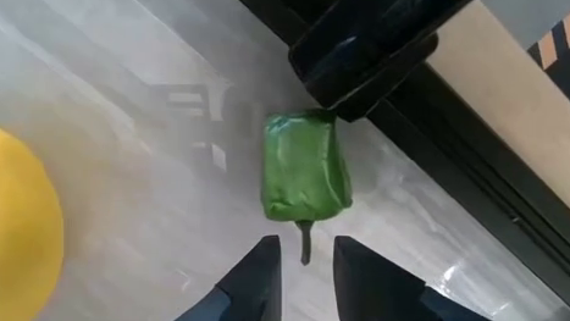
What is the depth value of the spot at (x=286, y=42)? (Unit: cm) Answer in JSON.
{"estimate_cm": 11.4}

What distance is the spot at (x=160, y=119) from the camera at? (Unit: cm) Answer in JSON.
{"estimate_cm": 12.5}

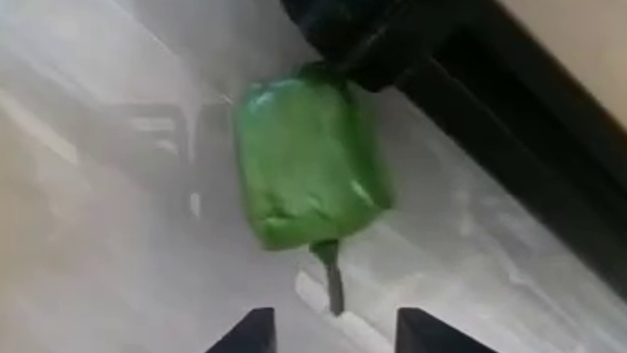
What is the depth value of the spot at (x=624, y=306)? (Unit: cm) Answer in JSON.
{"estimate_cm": 13.0}

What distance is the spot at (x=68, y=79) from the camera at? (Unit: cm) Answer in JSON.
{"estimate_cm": 11.7}

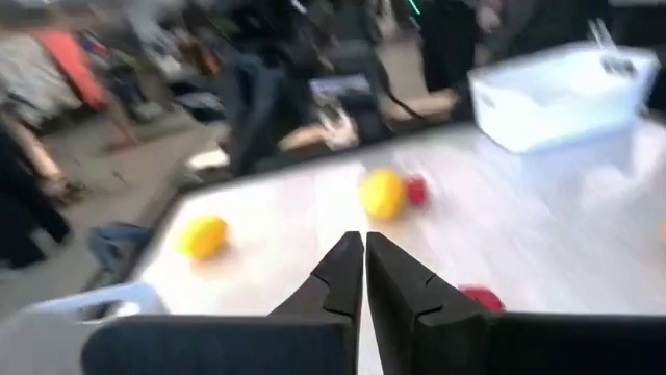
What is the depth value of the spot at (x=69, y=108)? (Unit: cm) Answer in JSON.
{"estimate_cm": 437.8}

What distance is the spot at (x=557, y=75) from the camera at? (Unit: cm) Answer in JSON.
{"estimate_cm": 52.4}

